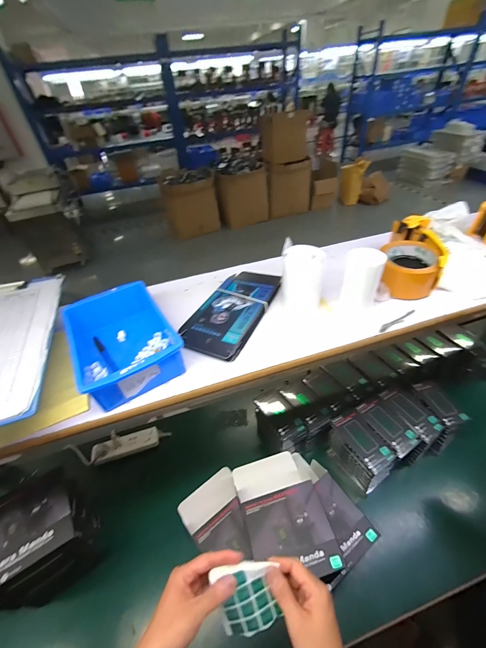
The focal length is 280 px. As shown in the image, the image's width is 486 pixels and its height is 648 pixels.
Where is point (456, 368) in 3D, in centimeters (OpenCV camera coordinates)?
(63.5, 13.4, 82.2)

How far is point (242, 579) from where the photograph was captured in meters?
0.354

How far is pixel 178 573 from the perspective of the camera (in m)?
0.348

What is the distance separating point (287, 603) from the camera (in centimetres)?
32.9

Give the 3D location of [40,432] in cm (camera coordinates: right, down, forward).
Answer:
(-26.0, 13.8, 35.4)

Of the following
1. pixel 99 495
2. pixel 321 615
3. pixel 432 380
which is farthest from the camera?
pixel 432 380

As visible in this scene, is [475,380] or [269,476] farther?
[475,380]

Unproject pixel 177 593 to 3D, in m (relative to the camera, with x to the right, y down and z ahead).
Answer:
(-0.078, 0.323, 0.331)

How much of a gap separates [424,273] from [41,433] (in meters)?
0.620

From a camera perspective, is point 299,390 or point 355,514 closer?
point 355,514

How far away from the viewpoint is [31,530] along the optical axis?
50.6cm

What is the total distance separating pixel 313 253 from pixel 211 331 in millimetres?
207

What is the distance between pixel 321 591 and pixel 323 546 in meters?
0.218

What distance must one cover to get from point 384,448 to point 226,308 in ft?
1.672

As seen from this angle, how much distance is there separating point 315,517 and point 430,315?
44.9 cm

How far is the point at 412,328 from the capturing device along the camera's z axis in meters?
0.452

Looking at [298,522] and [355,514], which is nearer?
[298,522]

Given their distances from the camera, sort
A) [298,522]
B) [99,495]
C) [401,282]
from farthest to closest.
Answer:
[99,495], [298,522], [401,282]

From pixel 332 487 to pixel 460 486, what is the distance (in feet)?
2.124

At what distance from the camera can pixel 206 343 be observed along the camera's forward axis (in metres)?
0.436

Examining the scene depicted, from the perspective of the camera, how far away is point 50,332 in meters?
0.397

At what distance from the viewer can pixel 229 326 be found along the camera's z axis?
458 mm

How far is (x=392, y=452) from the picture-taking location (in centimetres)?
64.3
